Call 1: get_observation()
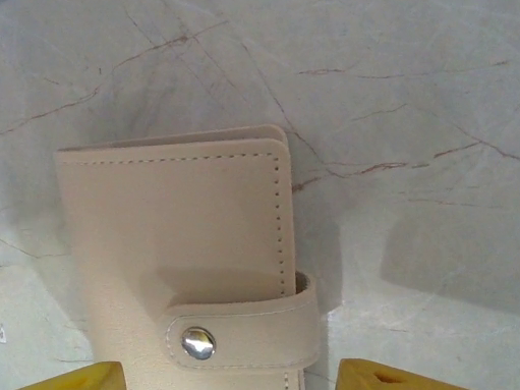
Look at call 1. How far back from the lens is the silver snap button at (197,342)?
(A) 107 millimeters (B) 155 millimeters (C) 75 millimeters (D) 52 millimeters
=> A
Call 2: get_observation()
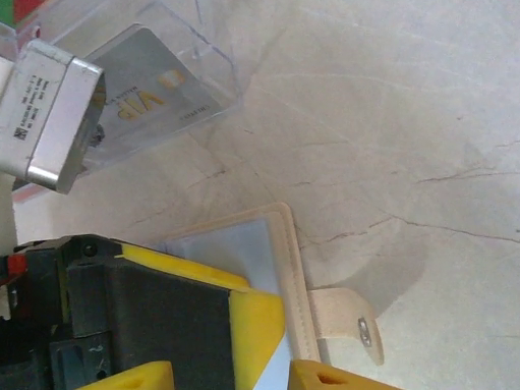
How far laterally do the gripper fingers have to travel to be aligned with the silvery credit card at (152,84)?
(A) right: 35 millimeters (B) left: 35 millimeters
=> B
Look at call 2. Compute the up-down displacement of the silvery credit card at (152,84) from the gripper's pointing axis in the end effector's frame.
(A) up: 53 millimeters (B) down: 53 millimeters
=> A
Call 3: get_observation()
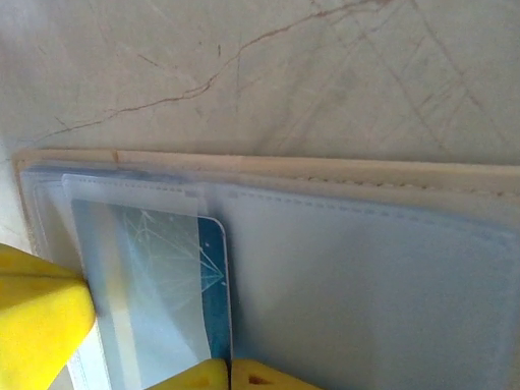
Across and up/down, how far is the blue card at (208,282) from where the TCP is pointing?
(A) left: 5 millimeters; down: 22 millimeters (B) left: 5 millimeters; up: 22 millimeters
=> B
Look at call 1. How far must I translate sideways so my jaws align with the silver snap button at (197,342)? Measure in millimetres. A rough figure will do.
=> left: 8 millimeters
